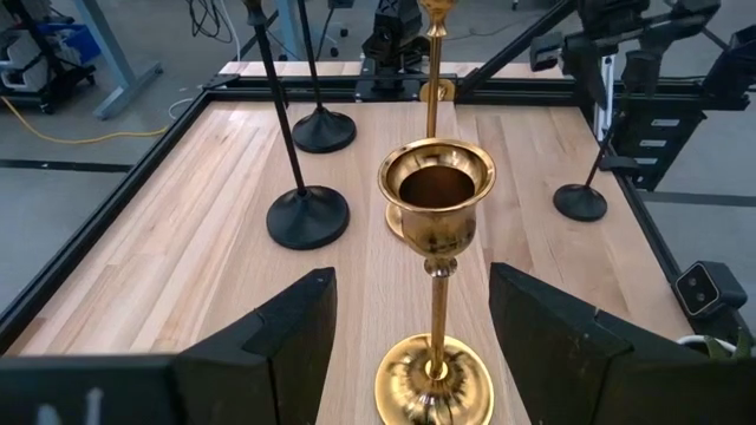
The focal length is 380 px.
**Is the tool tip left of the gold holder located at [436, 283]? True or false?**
true

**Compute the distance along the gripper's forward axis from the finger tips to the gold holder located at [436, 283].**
roughly 1.4 in

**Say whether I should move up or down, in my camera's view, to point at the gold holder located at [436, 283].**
down

